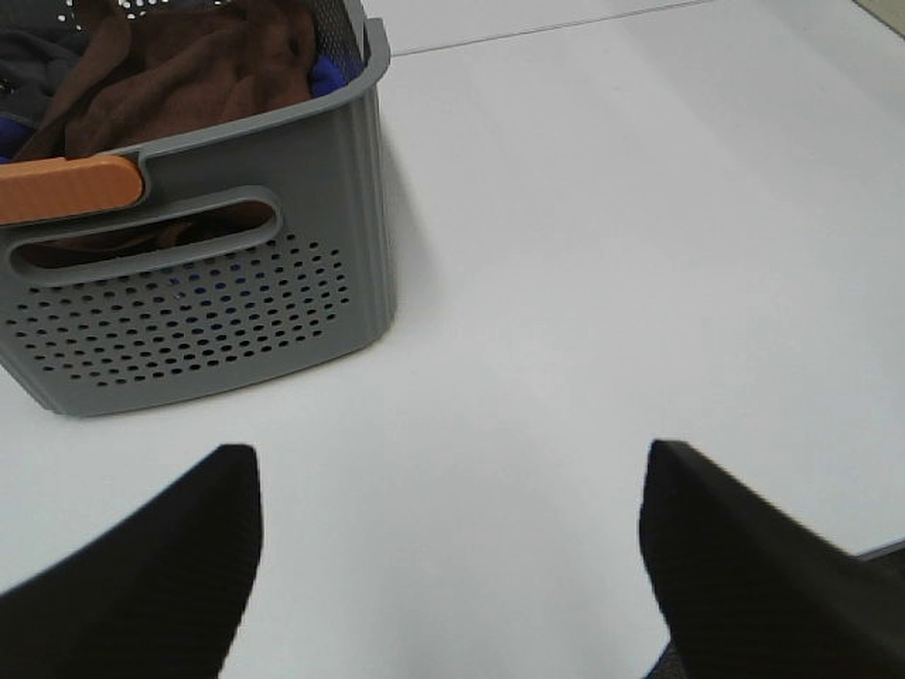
Operator: Please estimate how far the grey perforated basket at x=212, y=324 lies ahead of the gripper tips along its pointing axis.
Robot: 259 millimetres
Operator: How far is it from the fingertips to the orange handle grip at x=69, y=187?
Robot: 248 millimetres
Operator: How far must the jaws travel forward to reach the level of the dark brown towel at x=184, y=77?
Robot: 410 millimetres
Operator: For alignment with the dark brown towel at x=184, y=77, how should the TCP move sideways and vertically in the tool frame?
Robot: 177 millimetres to the left, 50 millimetres up
Operator: am i left of the grey perforated basket at x=212, y=324
Robot: no
